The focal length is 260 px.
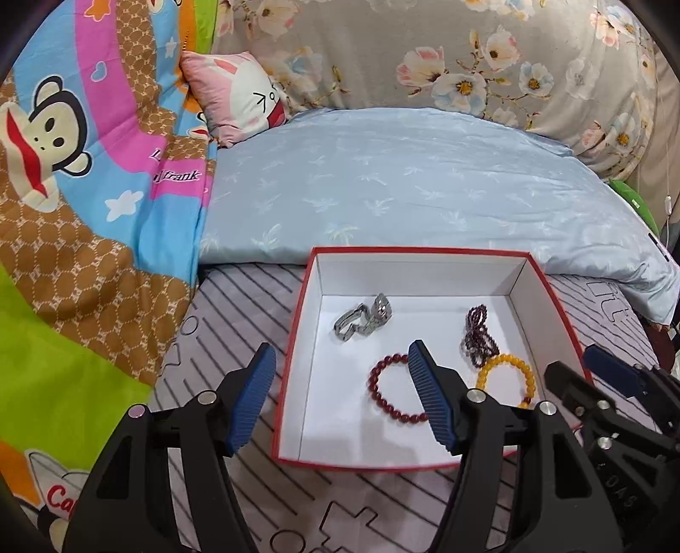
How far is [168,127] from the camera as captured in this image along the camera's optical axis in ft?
1.274

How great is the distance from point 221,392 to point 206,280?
0.267 meters

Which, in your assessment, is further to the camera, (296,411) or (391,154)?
(391,154)

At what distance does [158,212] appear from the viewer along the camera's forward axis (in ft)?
1.007

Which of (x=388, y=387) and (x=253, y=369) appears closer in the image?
(x=253, y=369)

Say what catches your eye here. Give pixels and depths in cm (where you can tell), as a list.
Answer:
- light blue quilt [404, 179]: 40.8 cm
- pink pillow [238, 94]: 57.6 cm
- dark purple bead strand [478, 336]
- yellow bead bracelet [506, 379]
- cartoon monkey blanket [85, 192]
- dark red bead bracelet [391, 391]

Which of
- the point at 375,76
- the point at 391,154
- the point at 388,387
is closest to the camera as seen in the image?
the point at 388,387

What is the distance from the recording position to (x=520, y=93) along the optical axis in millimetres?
642

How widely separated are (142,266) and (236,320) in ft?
0.528

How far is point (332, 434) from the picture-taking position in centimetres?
17.5

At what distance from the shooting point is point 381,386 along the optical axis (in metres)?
0.202

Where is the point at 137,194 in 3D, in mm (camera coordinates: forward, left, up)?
(282, 295, 119)

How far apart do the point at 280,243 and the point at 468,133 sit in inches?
29.81

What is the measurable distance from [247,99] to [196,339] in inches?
27.58

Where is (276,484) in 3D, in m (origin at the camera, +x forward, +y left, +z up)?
(0.144, 0.047, -0.154)

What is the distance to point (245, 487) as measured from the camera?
0.139 m

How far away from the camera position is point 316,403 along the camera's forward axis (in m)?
0.195

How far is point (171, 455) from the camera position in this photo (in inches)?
5.81
